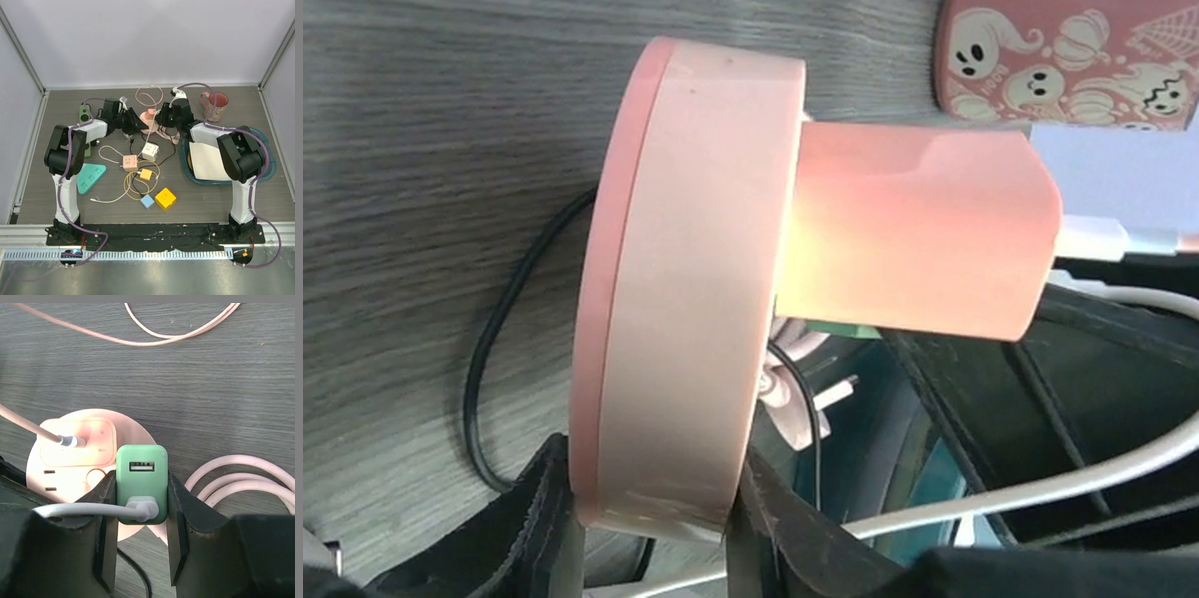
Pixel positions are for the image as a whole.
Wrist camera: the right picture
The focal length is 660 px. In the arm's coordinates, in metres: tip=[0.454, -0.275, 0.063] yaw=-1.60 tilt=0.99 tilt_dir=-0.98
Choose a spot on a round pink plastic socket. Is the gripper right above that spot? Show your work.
Round pink plastic socket: pixel (683, 264)
Spot straight below the gripper: (515, 395)
Offset right in the picture ~ -0.027 m (measured parallel to the ground, though from here the point appears right of the landing spot)
Offset up in the picture ~ 0.050 m
Picture right, in the arm's axes = (cos(yaw), sin(yaw)) = (cos(-1.60), sin(-1.60)) = (-0.029, -1.000)
Picture up, in the arm's axes = (-sin(yaw), cos(yaw)) = (1.000, -0.029)
Move = offset right * picture right + offset up * picture up = -0.027 * (-0.029, -1.000) + 0.050 * (1.000, -0.029) = (0.051, 0.026) m
Target = tip + move = (0.454, -0.275) + (0.051, 0.026) = (0.505, -0.249) m
Distance to move = sqrt(0.051**2 + 0.026**2) = 0.057 m
Lined up (within 0.02 m)? 0.057 >= 0.02, so no
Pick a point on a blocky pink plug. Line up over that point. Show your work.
Blocky pink plug: pixel (917, 230)
Spot straight below the gripper: (515, 395)
Offset right in the picture ~ 0.009 m
Offset up in the picture ~ 0.053 m
Picture right, in the arm's axes = (cos(yaw), sin(yaw)) = (cos(-1.60), sin(-1.60)) = (-0.029, -1.000)
Picture up, in the arm's axes = (-sin(yaw), cos(yaw)) = (1.000, -0.029)
Move = offset right * picture right + offset up * picture up = 0.009 * (-0.029, -1.000) + 0.053 * (1.000, -0.029) = (0.053, -0.011) m
Target = tip + move = (0.454, -0.275) + (0.053, -0.011) = (0.507, -0.286) m
Distance to move = sqrt(0.053**2 + (-0.011)**2) = 0.054 m
Lined up to begin with (within 0.02 m)? 0.054 >= 0.02, so no
